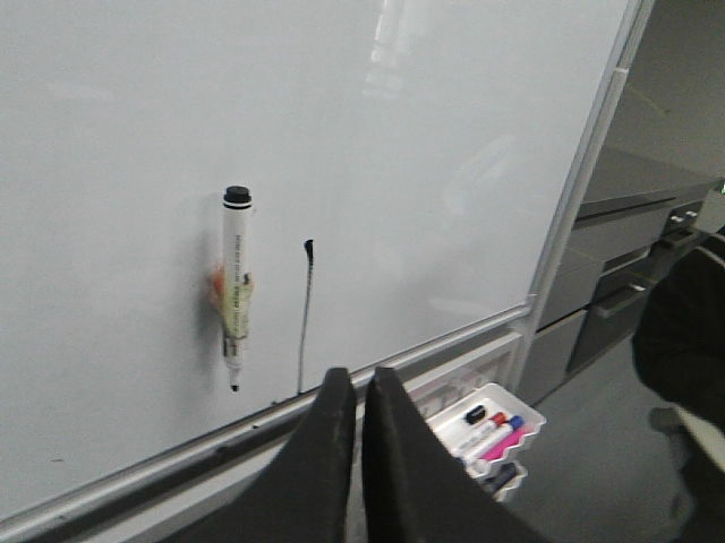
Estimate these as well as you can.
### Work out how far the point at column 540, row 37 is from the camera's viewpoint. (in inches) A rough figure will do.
It's about 20 inches away.

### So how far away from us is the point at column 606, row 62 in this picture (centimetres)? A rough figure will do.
Its depth is about 62 centimetres.

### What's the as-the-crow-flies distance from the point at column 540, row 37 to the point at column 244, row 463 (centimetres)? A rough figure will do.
Close to 44 centimetres.

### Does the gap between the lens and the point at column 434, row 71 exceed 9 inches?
Yes

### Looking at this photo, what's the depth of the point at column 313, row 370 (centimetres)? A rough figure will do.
Depth: 45 centimetres.

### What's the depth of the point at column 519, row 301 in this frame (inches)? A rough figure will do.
That's 29 inches.

